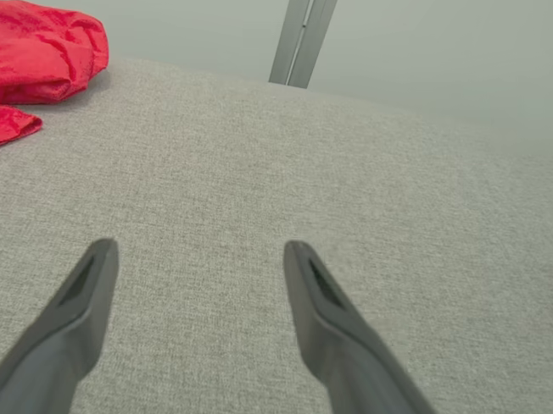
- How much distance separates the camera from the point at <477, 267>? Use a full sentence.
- From the lens, the point at <477, 267> is about 27.9 centimeters away.
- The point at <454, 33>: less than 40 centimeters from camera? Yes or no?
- no
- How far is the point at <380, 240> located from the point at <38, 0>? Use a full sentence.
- Measured point to point, the point at <380, 240> and the point at <38, 0> are 71.7 centimeters apart.
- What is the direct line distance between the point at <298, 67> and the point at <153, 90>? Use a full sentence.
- As the crow flies, the point at <298, 67> to the point at <153, 90> is 46.7 centimeters.
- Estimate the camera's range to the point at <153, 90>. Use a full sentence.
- The camera sees the point at <153, 90> at a depth of 36.5 centimeters.
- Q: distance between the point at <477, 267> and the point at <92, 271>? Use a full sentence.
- Measured point to point, the point at <477, 267> and the point at <92, 271> are 25.3 centimeters apart.
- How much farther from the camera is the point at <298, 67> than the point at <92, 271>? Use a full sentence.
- The point at <298, 67> is farther from the camera than the point at <92, 271> by 69.8 centimeters.
